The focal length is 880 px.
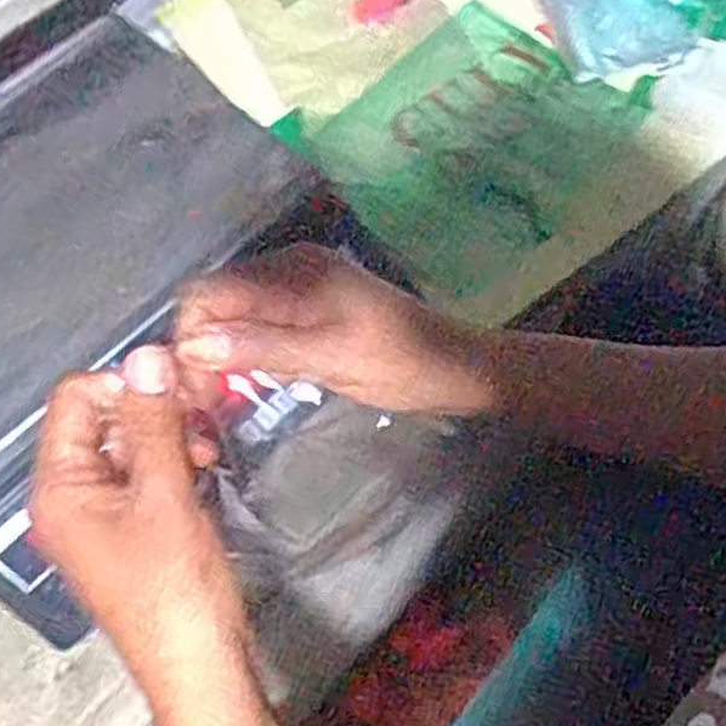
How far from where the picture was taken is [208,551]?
0.309 m

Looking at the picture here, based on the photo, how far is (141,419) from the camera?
0.319 meters

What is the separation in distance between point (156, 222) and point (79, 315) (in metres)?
0.078

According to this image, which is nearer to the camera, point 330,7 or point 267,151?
point 267,151

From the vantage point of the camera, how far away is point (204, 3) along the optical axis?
786 millimetres

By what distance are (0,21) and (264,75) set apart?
0.202 metres

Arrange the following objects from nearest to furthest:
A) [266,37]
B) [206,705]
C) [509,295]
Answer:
[206,705]
[509,295]
[266,37]

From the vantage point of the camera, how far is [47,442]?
0.319 meters

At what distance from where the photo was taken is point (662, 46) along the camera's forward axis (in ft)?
2.542

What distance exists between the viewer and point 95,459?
0.323m

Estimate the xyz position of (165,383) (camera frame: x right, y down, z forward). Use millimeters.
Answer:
(-70, 7, 324)

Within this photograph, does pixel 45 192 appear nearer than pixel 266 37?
Yes

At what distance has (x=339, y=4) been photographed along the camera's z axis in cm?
81.2

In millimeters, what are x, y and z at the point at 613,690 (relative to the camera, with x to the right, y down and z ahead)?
(133, 174, 454)

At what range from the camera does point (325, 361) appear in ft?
1.146

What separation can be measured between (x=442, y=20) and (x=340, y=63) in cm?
10.6

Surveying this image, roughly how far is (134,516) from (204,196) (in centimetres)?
33.8

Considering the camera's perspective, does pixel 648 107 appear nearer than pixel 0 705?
No

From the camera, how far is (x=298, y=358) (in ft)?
1.144

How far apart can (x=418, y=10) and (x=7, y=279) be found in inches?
17.22

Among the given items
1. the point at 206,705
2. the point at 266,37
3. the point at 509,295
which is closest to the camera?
the point at 206,705

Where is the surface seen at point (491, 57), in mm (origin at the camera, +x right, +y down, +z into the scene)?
(112, -263, 768)

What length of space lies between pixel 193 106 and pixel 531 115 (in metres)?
0.280
